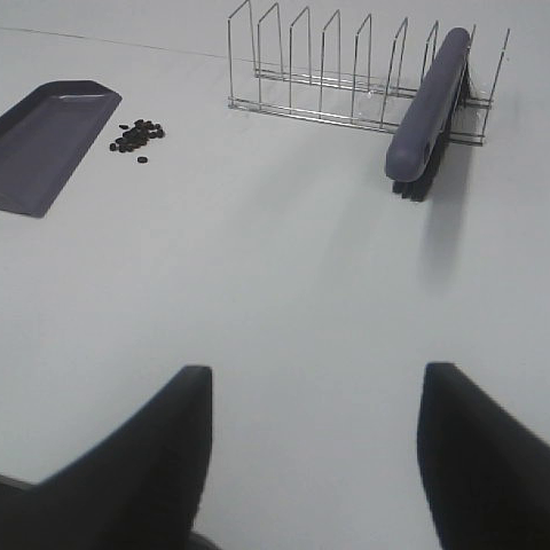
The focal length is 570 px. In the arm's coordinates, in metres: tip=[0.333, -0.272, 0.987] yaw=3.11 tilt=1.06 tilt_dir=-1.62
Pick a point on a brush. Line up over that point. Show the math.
Brush: pixel (430, 109)
Going straight down, the gripper lands: below the picture
Error right in the picture ≈ 0.105 m
Error up in the picture ≈ 0.326 m
Picture right, in the arm's axes = (cos(yaw), sin(yaw)) = (cos(3.11), sin(3.11)) = (-1.000, 0.032)
Picture up, in the arm's axes = (-sin(yaw), cos(yaw)) = (-0.032, -1.000)
Move = error right · picture right + error up · picture up = 0.105 · (-1.000, 0.032) + 0.326 · (-0.032, -1.000) = (-0.115, -0.323) m
New position = tip + move = (0.333, -0.272) + (-0.115, -0.323) = (0.218, -0.595) m
Distance to move = √((-0.115)² + (-0.323)²) = 0.343 m
Lined up before the move (within 0.02 m)? 0.343 ≥ 0.02, so no
